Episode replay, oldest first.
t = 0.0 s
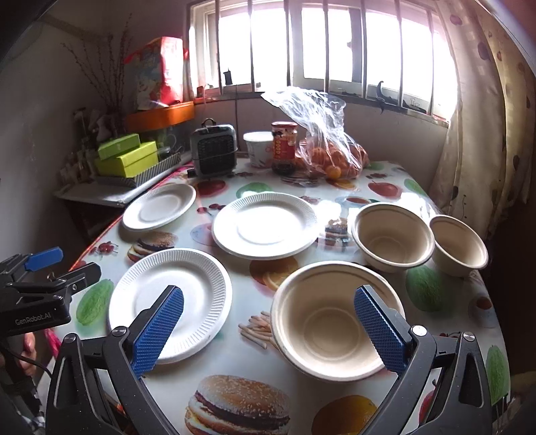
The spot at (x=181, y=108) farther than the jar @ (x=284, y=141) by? 17.0 cm
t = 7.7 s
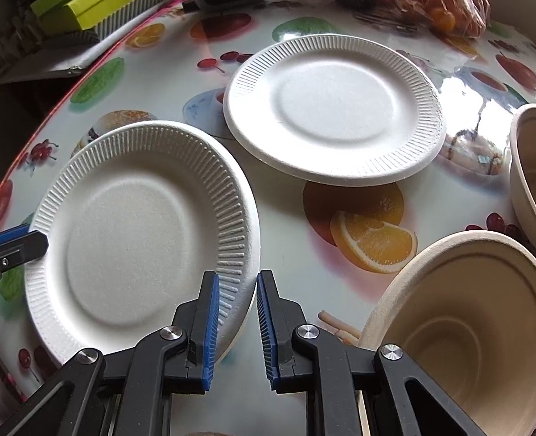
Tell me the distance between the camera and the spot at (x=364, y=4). 28.3 cm
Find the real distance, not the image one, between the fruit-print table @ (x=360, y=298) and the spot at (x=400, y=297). 4.5 cm
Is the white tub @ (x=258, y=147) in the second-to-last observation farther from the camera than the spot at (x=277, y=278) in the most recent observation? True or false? true
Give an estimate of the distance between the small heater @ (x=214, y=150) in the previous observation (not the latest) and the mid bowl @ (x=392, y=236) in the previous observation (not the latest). 43.4 cm
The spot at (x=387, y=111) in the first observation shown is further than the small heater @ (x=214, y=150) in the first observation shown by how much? 7.7 cm
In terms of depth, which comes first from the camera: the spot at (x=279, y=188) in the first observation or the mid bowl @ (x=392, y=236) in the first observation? the mid bowl @ (x=392, y=236) in the first observation
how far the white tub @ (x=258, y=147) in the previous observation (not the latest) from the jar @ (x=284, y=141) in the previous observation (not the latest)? 8.7 cm
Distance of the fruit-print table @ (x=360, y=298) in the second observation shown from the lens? 13.9 cm
